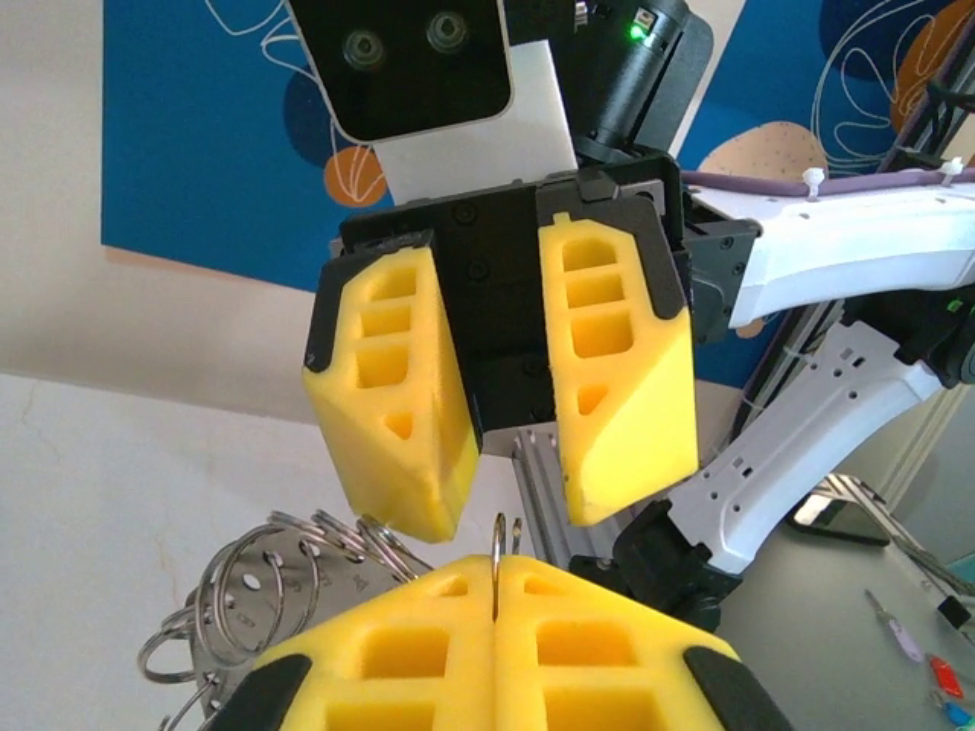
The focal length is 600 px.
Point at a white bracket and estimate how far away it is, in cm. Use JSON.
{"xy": [855, 387], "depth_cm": 38.9}
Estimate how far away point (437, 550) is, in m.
0.558
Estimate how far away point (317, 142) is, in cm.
57.1
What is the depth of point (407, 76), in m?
0.133
